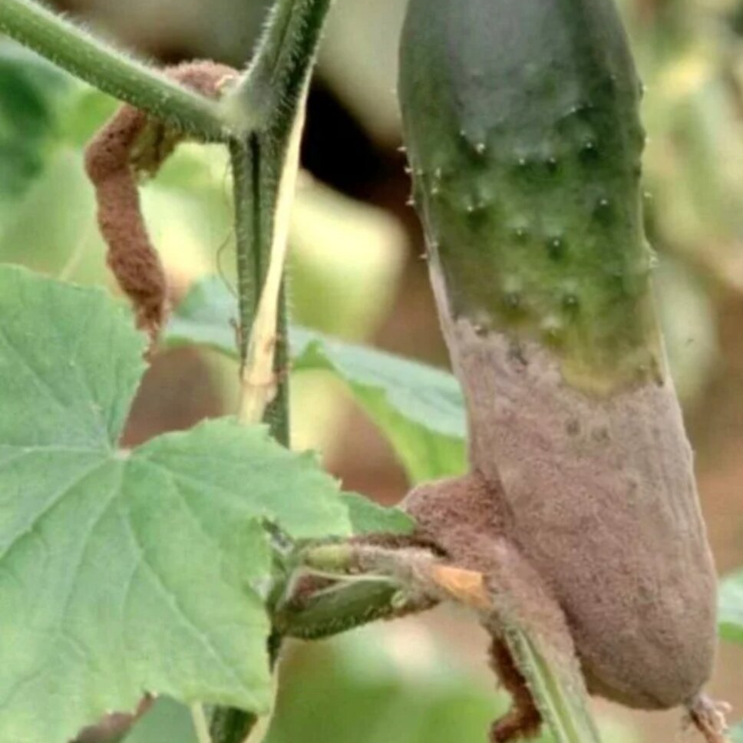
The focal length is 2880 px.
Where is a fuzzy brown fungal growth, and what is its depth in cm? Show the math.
Position in the image: (121, 191)
Edges: (138, 327), (166, 70)
Apparent span = sqrt((166 - 138)^2 + (327 - 70)^2) = 259 px
True span: about 4.7 cm
Distance from the camera = focal length * true span / apparent span = 2880 * 4.7 / 259 = 52.3 cm
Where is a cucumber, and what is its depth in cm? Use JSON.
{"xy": [547, 283], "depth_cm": 47.3}
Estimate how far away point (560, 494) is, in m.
0.470
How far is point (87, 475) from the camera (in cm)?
46.1
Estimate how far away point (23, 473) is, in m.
0.462
